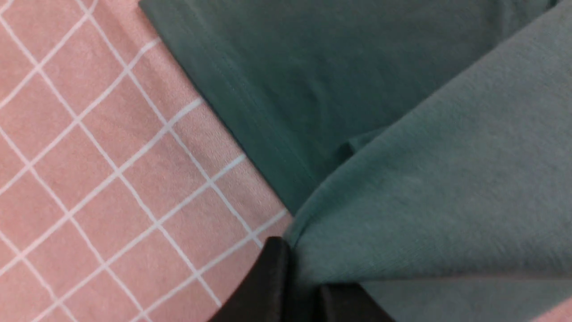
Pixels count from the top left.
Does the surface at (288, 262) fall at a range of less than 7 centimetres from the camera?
No
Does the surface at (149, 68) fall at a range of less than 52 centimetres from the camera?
Yes
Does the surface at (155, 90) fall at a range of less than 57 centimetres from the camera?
Yes
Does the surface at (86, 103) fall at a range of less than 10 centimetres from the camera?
No
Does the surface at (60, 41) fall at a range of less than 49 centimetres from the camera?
Yes
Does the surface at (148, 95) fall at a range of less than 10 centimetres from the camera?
No
